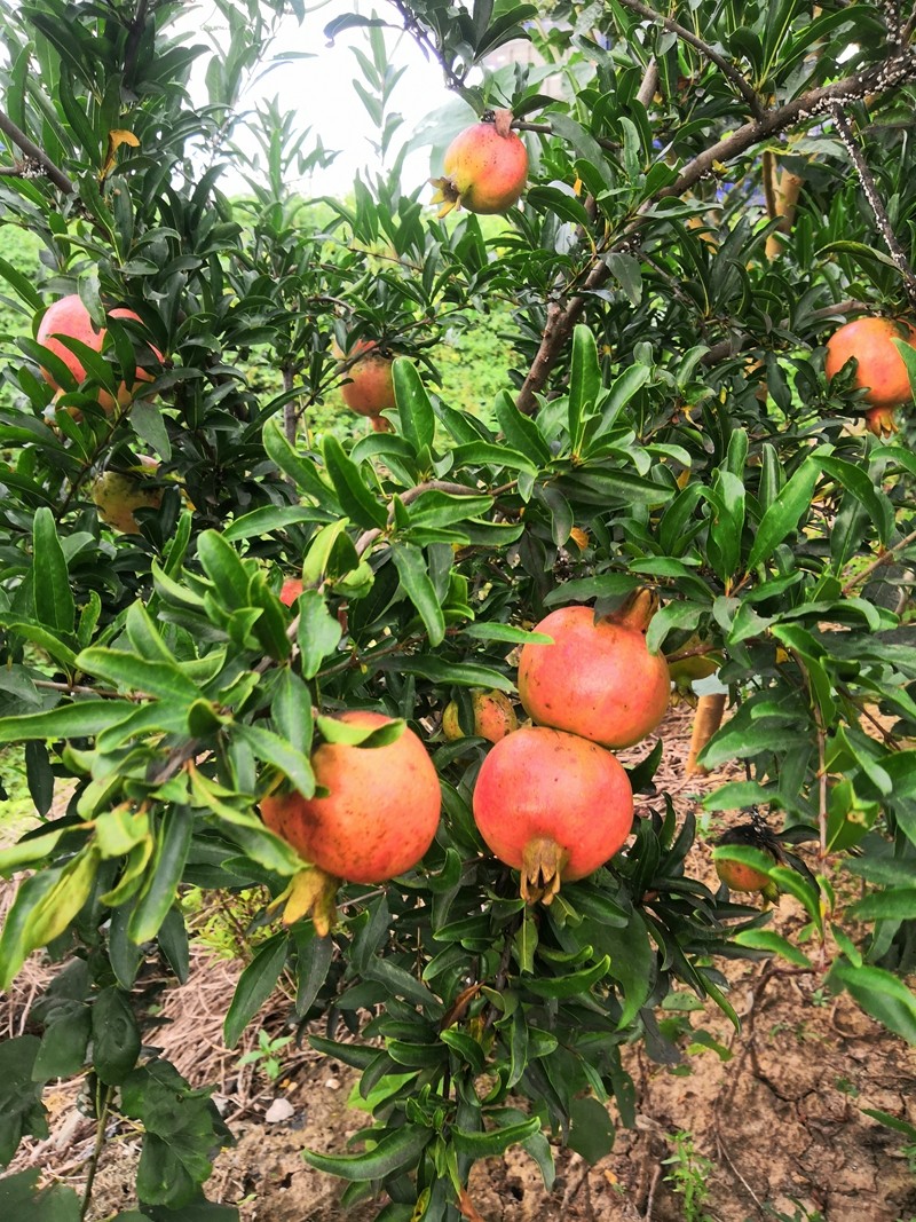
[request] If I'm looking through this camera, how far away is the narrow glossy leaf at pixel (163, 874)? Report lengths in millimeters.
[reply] Approx. 435 millimeters
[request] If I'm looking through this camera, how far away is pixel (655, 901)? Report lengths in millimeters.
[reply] Approx. 765 millimeters
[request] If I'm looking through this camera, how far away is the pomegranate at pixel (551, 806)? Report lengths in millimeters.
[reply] Approx. 580 millimeters
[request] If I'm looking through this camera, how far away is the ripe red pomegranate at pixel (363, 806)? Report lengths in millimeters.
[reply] Approx. 495 millimeters
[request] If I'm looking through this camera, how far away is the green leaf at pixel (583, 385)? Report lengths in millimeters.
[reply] Approx. 606 millimeters
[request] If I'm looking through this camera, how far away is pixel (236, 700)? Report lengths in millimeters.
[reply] Approx. 460 millimeters
